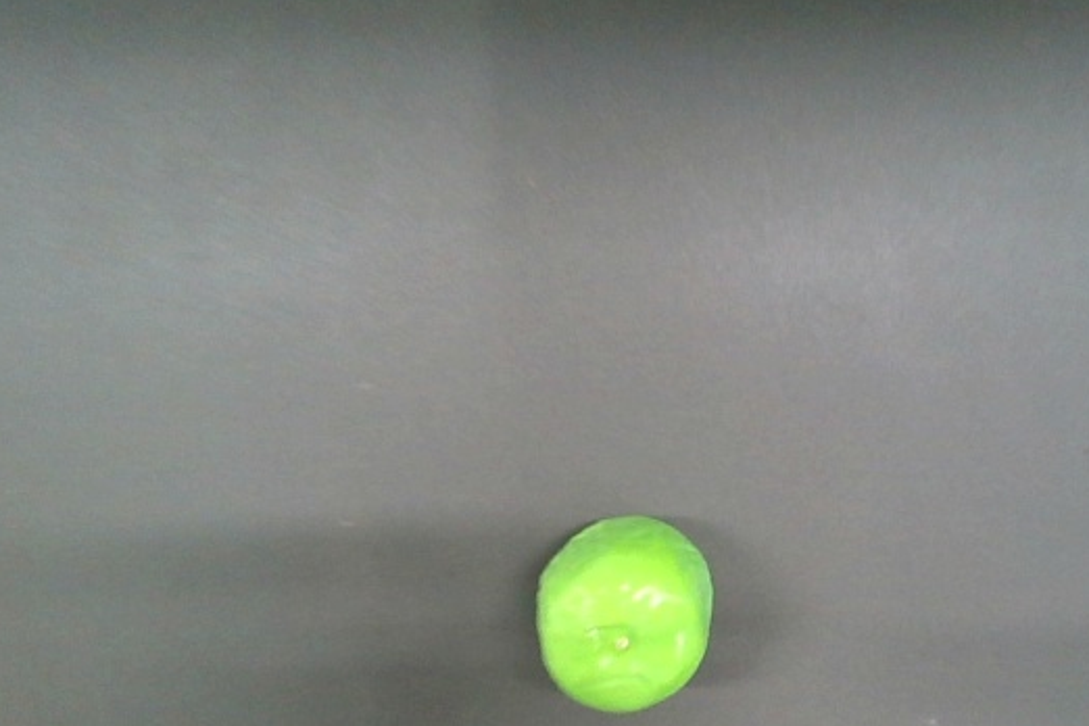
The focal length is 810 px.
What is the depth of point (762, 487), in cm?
35.9
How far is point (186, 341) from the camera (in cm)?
34.8
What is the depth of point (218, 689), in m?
0.373
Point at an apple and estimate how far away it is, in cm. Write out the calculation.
Position in the image: (622, 614)
Opposite edges: (624, 516), (624, 712)
Apparent size = 712 - 516 = 196 px
Physical size ≈ 7.5 cm
Depth = focal length * physical size / apparent size = 810 * 7.5 / 196 = 31.0 cm
